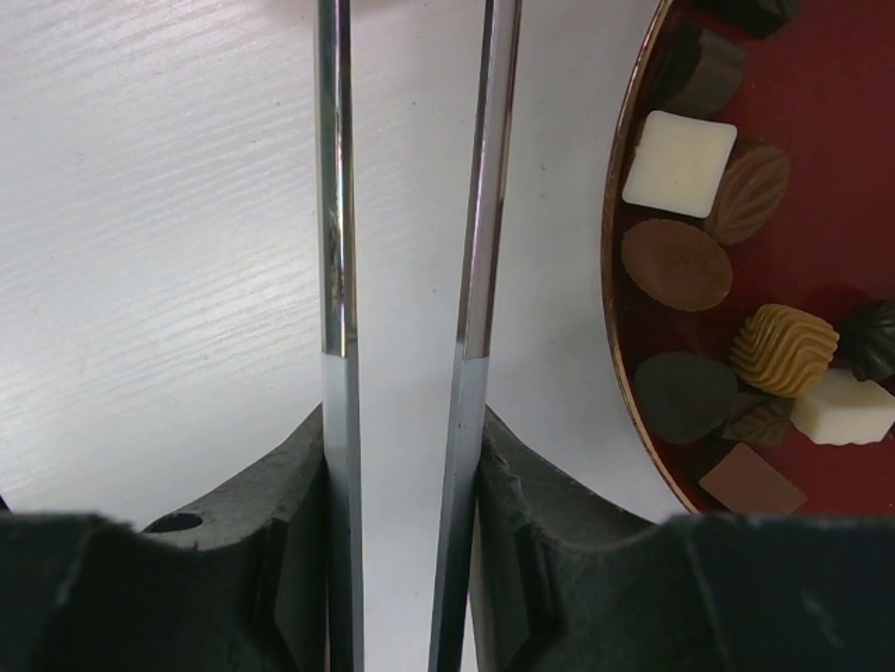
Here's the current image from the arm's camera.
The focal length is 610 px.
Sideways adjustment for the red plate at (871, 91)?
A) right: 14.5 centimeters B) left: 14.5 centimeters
A
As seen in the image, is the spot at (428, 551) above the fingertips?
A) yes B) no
B
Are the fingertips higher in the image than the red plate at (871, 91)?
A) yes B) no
B
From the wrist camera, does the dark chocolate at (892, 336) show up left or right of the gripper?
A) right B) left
A
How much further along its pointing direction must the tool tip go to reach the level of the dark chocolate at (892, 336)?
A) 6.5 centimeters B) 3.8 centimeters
B
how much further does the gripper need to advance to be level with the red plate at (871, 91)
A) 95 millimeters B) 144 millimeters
A
